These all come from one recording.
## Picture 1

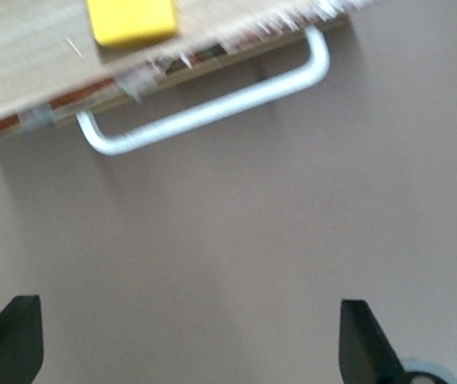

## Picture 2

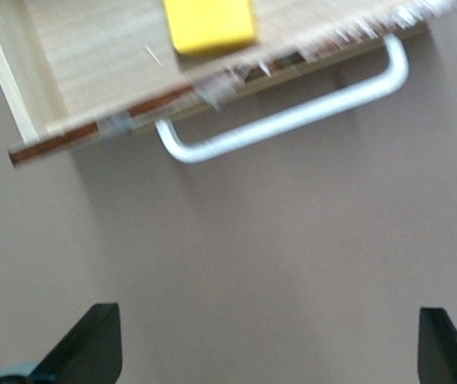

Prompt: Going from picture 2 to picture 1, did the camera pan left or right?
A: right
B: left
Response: A

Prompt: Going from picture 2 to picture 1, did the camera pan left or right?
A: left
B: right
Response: B

